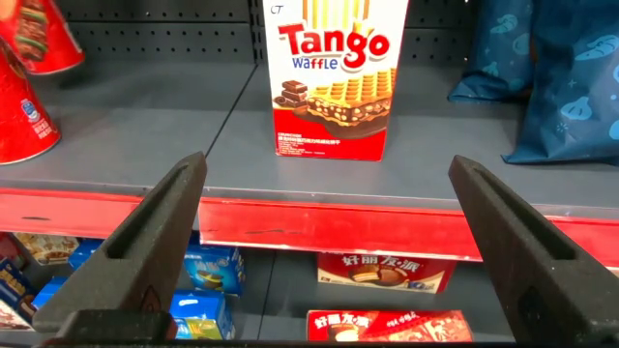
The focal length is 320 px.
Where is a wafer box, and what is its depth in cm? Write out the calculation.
Pixel: (333, 78)
Opposite edges: (270, 80), (395, 80)
Size in the image = 395 - 270 = 125 px
Actual size ~ 10.8 cm
Distance = focal length * actual size / size in the image = 320 * 10.8 / 125 = 27.6 cm
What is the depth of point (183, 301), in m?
0.50
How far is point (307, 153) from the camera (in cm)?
31.1
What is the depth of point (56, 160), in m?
0.30
